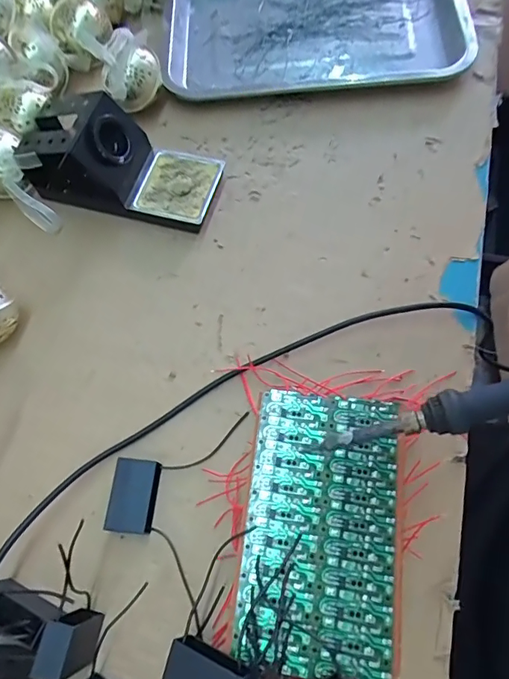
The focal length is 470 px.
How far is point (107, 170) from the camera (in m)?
0.367
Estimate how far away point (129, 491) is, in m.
0.320
